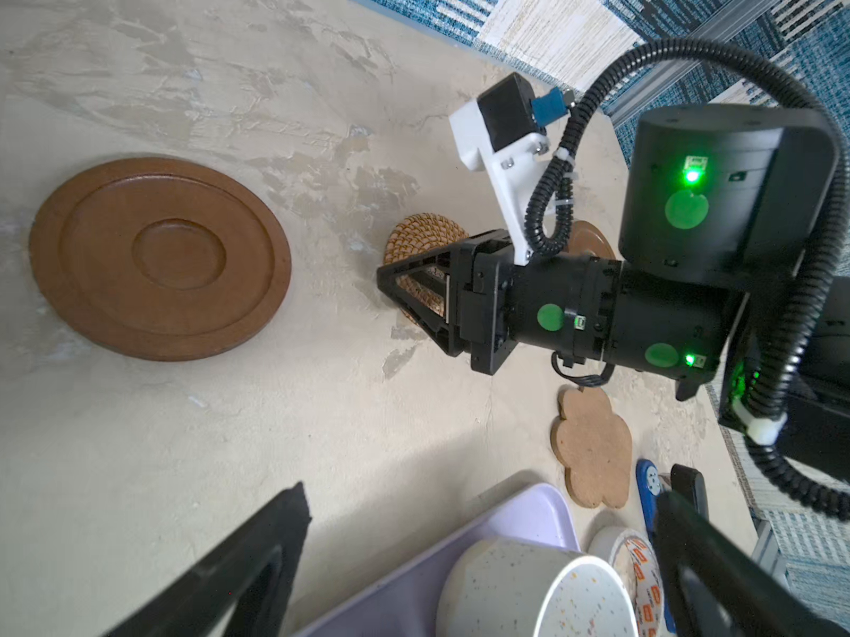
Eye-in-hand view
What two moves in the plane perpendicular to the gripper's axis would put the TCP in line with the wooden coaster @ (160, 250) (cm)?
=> 17.2 centimeters left, then 2.6 centimeters up
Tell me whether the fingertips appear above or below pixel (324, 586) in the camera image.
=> above
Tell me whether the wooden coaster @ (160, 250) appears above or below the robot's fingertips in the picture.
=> above
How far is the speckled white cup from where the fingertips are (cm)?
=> 12.8 centimeters
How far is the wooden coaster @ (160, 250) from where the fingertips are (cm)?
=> 21.6 centimeters
